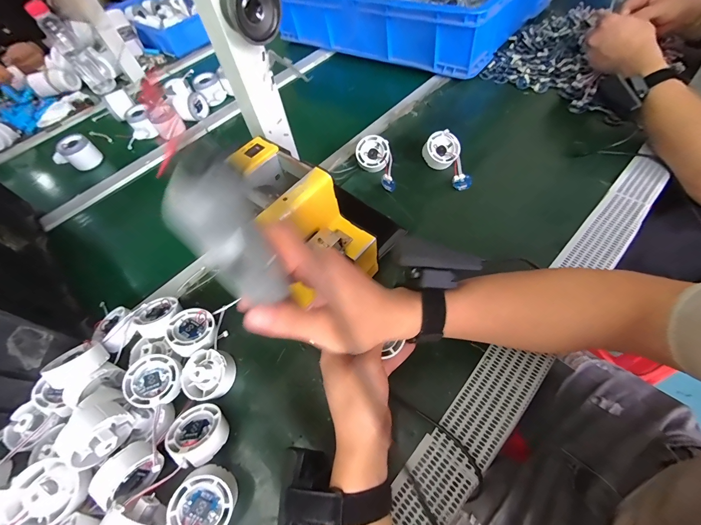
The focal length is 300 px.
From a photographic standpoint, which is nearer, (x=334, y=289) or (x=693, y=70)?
(x=334, y=289)

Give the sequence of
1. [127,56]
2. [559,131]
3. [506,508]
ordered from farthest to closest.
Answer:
1. [127,56]
2. [559,131]
3. [506,508]

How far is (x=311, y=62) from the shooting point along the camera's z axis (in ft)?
2.530

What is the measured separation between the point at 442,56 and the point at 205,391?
72.1 centimetres

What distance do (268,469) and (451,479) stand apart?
0.176 meters

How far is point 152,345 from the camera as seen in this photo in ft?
1.211

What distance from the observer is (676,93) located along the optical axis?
42.0 centimetres

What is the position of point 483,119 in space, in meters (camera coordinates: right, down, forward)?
(0.244, -0.264, 0.557)

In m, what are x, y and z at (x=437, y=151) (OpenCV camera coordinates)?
(0.144, -0.182, 0.496)

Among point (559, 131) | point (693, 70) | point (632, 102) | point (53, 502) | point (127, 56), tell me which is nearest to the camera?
point (53, 502)

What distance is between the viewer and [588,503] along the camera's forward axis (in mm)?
351

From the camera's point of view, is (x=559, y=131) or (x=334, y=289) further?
(x=559, y=131)

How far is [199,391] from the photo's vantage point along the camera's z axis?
1.130ft

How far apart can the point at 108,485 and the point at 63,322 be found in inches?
8.35

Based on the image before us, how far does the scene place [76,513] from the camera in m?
0.275

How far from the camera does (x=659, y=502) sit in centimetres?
27.0

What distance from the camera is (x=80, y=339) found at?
371 mm

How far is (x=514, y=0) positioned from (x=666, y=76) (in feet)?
1.086

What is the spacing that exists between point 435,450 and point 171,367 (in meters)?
0.297

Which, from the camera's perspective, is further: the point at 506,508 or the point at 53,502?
the point at 506,508

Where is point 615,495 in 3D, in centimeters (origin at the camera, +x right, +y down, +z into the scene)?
(30.8, 27.1, 35.0)

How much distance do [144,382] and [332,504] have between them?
0.243m

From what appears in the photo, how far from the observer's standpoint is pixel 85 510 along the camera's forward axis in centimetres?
28.2
